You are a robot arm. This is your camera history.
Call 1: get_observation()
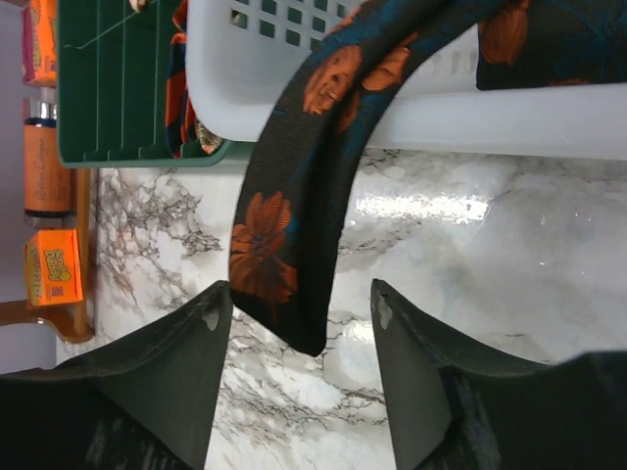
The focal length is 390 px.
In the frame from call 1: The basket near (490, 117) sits 85 millimeters from the camera.
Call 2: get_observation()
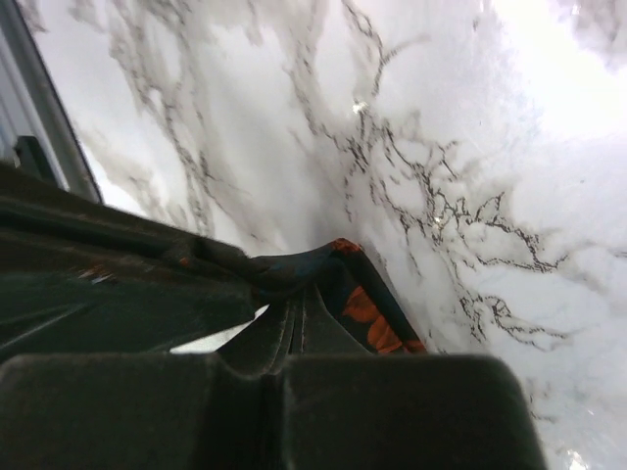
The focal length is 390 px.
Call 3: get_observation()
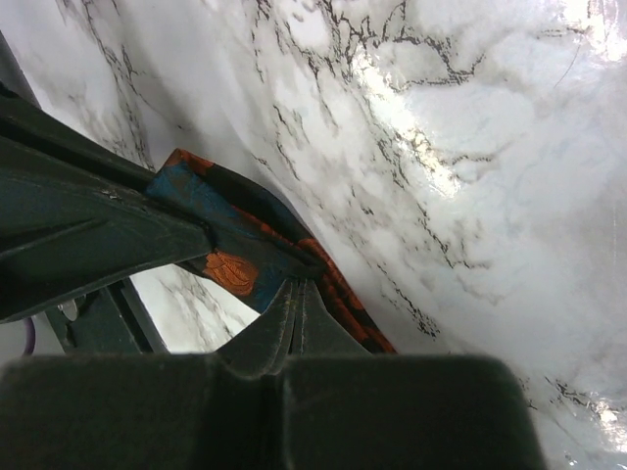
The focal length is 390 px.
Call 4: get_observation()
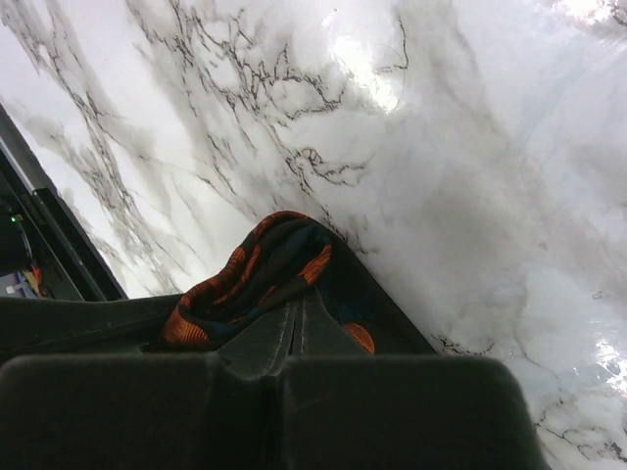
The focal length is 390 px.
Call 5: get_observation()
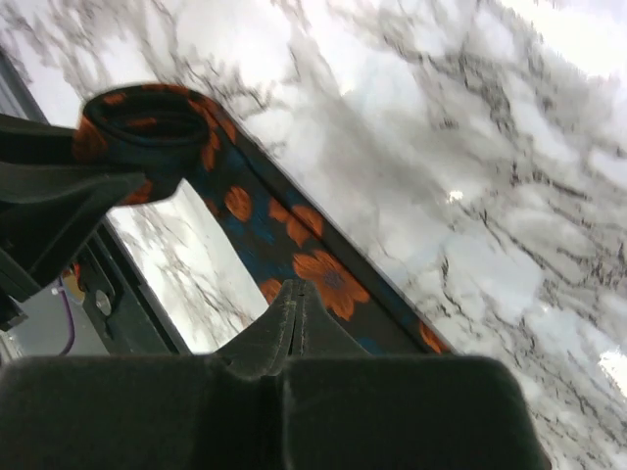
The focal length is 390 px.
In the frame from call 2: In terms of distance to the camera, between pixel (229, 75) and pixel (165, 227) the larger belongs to pixel (229, 75).
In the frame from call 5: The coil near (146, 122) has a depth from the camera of 209 millimeters.
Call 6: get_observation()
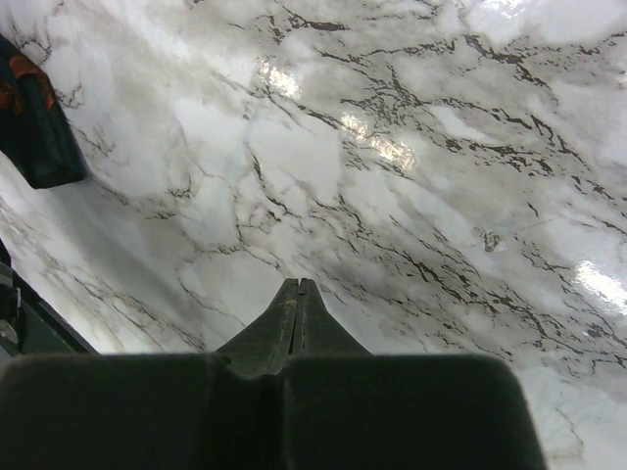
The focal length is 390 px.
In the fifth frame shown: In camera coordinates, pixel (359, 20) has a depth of 172 millimeters.
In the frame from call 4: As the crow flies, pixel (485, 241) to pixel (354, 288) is 51 millimeters.
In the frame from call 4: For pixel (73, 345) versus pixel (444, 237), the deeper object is pixel (444, 237).
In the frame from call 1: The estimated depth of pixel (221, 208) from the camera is 339 millimeters.
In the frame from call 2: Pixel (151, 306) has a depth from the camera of 84 millimeters.
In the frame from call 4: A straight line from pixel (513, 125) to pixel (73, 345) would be 124 millimeters long.
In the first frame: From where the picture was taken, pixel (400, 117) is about 99 millimeters away.
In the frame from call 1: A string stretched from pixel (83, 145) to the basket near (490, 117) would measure 415 millimeters.
